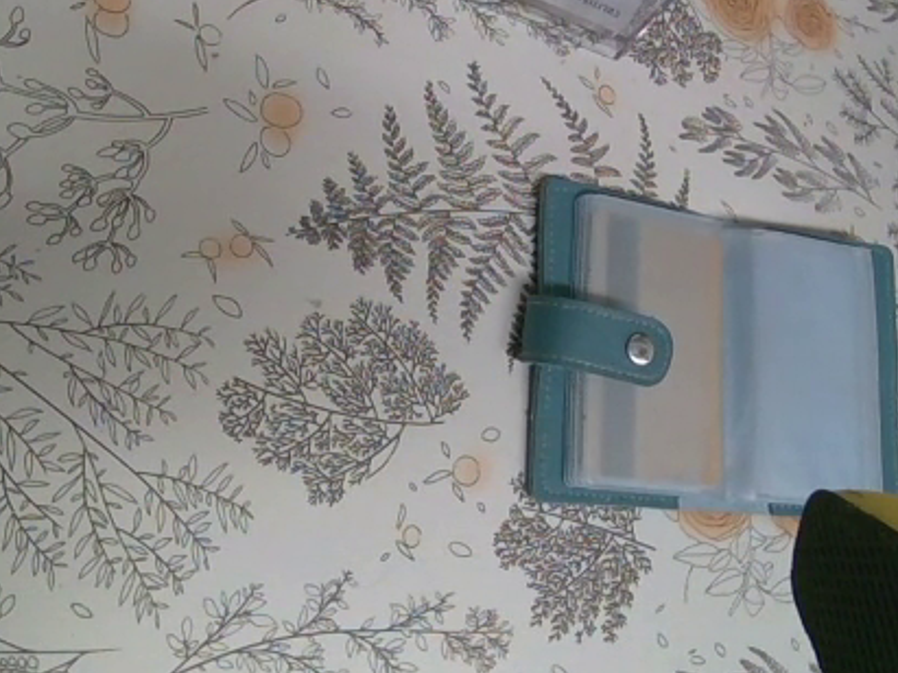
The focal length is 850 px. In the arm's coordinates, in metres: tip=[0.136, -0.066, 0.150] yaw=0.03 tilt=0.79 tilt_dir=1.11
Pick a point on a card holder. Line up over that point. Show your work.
Card holder: at (713, 359)
Where the gripper would land: (142, 473)
Offset right in the image ≈ 0.188 m
Offset up in the image ≈ 0.030 m
Image right, in the arm's axes = (cos(yaw), sin(yaw)) = (cos(0.03), sin(0.03)) = (1.000, 0.030)
Image up, in the arm's axes = (-sin(yaw), cos(yaw)) = (-0.030, 1.000)
Move = offset right * image right + offset up * image up = 0.188 * (1.000, 0.030) + 0.030 * (-0.030, 1.000) = (0.187, 0.036) m
Goal = tip + move = (0.136, -0.066) + (0.187, 0.036) = (0.323, -0.030) m
Distance to move = sqrt(0.187^2 + 0.036^2) = 0.190 m
Already lined up (within 0.02 m)? 0.190 >= 0.02, so no
